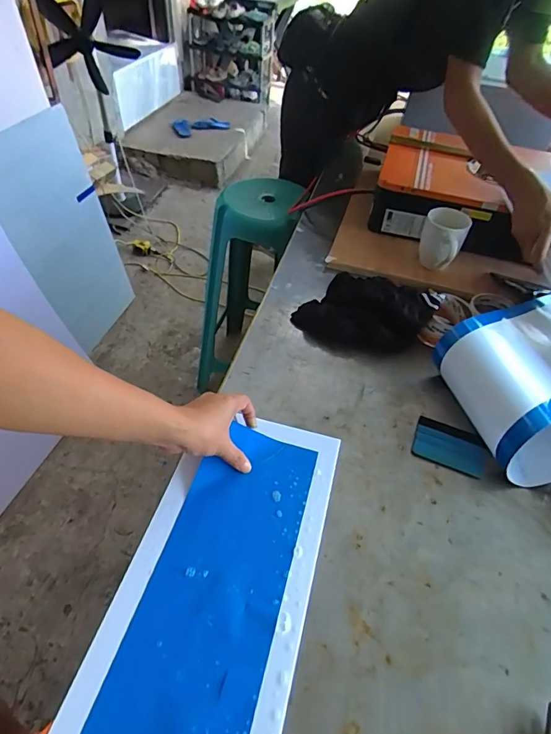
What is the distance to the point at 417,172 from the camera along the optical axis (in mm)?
1002

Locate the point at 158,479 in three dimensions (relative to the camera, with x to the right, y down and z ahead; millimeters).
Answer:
(-358, 344, 1366)

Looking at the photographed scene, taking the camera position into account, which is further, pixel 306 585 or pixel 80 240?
pixel 80 240

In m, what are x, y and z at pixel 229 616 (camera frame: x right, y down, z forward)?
(-0.049, 0.262, 0.472)

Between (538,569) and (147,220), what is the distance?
2.194 meters

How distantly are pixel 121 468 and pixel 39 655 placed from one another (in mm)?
502

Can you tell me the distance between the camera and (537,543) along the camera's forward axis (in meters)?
0.553

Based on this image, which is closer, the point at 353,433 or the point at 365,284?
the point at 353,433

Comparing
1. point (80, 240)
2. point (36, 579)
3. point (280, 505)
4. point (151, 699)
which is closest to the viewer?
point (151, 699)

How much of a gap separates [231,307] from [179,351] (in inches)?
10.52

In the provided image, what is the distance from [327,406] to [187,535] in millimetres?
271

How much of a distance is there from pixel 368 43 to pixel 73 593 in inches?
59.72

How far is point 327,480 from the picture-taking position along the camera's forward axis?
1.934 ft

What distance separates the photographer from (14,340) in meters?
0.358

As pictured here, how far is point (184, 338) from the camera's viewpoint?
1.794 metres

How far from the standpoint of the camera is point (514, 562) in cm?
53.2

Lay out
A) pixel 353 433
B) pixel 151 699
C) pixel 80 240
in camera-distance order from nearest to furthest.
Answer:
1. pixel 151 699
2. pixel 353 433
3. pixel 80 240

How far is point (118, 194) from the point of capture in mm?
2168

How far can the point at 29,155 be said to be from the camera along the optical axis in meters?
1.380

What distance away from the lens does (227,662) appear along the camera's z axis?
443mm

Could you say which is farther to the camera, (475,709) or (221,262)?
(221,262)

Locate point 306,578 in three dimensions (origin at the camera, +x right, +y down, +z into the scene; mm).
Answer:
(34, 238, 504)

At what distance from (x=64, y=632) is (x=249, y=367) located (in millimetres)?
886
